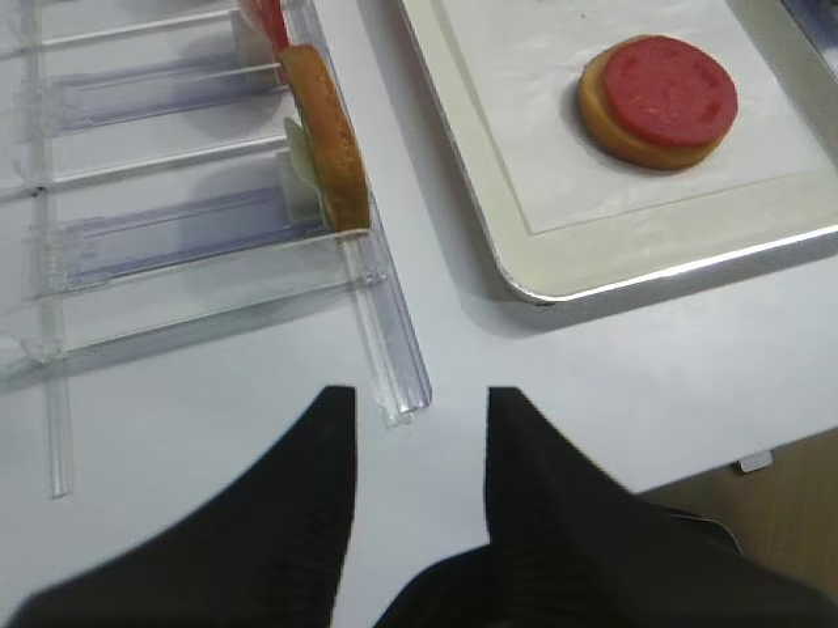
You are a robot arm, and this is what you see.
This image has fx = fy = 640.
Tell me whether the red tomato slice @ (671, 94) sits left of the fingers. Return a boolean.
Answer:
False
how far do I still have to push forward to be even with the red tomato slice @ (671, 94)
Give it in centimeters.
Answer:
30.2
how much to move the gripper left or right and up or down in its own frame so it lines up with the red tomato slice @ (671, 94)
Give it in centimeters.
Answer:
right: 15.4 and up: 3.4
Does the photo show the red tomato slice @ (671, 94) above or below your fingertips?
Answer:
Above
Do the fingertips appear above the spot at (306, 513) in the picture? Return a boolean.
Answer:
True
